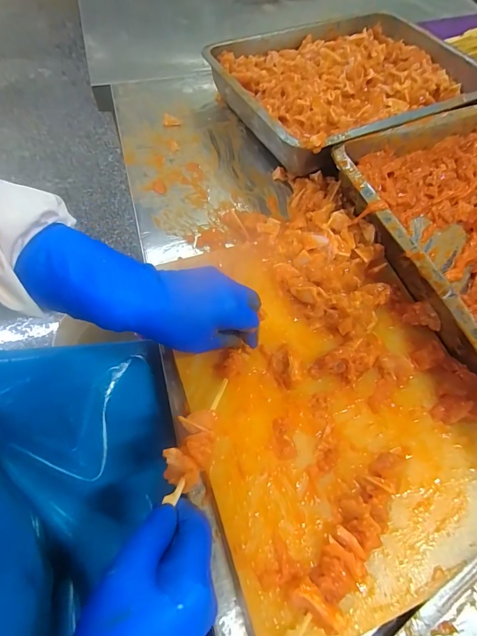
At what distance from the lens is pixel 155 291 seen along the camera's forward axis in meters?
0.308

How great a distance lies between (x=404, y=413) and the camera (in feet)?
1.159

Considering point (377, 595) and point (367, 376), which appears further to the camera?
point (367, 376)

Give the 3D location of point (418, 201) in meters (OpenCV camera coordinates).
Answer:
(0.251, -0.163, 0.488)

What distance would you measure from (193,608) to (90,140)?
213.5cm

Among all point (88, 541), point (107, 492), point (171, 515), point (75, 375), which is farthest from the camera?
point (75, 375)

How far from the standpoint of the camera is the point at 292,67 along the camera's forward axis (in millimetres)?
548

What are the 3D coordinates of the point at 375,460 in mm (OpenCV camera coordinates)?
(127, 131, 330)

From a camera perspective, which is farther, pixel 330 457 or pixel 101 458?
pixel 101 458

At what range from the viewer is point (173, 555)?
22.5cm

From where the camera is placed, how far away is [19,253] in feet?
0.900

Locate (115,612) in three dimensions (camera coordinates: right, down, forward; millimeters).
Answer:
(-64, 154, 193)

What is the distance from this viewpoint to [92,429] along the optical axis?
0.372 meters

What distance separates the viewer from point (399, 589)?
0.936 ft

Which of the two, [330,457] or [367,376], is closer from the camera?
[330,457]

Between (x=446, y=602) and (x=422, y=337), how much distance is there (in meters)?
0.231

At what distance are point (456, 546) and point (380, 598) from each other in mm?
80

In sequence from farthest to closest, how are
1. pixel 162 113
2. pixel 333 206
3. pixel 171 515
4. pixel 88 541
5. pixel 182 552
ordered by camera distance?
pixel 162 113 > pixel 333 206 > pixel 88 541 > pixel 171 515 > pixel 182 552

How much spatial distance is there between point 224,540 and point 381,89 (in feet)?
2.111

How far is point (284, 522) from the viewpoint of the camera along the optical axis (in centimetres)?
30.5

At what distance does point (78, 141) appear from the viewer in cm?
188.3

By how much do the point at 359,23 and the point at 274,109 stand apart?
30.8 centimetres

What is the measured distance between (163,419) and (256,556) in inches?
6.51
